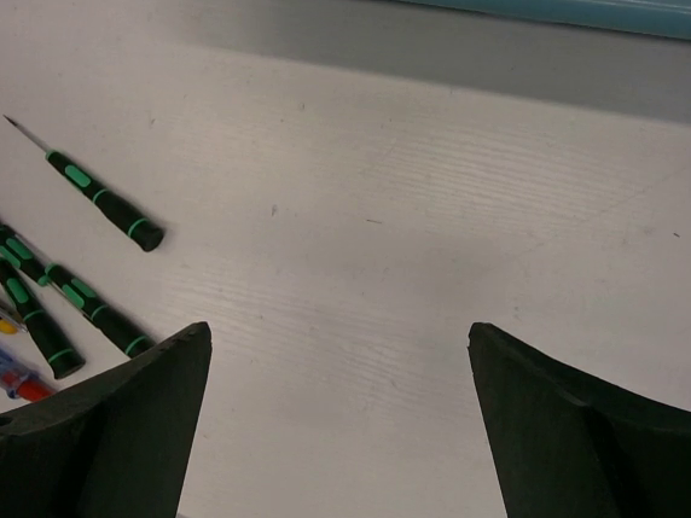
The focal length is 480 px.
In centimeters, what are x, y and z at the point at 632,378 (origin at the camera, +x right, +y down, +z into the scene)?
(15.8, 6.6, 26.0)

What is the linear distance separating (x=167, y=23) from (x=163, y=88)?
0.134 feet

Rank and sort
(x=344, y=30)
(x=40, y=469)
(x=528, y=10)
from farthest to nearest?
(x=344, y=30) → (x=528, y=10) → (x=40, y=469)

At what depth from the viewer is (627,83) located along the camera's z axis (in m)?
0.251

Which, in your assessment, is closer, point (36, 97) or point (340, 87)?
point (340, 87)

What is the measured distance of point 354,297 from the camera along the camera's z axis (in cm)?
28.7

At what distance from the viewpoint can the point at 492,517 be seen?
0.280 m

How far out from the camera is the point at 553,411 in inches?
3.57

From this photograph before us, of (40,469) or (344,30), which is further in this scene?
(344,30)

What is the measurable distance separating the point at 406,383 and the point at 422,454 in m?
0.045

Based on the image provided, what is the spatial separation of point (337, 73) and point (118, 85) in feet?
0.481

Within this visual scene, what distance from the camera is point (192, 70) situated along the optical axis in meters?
0.298

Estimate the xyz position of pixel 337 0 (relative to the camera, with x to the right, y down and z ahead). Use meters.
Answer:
(-0.005, -0.152, 0.278)

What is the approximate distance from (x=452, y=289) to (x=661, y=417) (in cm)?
20.2

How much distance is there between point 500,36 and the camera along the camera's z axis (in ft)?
0.859

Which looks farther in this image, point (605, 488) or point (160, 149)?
point (160, 149)

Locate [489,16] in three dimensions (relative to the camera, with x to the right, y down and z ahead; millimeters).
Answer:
(80, -135, 262)

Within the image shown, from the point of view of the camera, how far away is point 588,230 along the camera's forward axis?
10.20 inches

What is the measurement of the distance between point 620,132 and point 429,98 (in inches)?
4.08

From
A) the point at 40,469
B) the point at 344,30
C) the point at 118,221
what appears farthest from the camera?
the point at 118,221

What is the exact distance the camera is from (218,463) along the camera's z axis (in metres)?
0.312

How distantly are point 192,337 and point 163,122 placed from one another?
8.51 inches

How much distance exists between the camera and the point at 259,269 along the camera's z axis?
29.8 centimetres
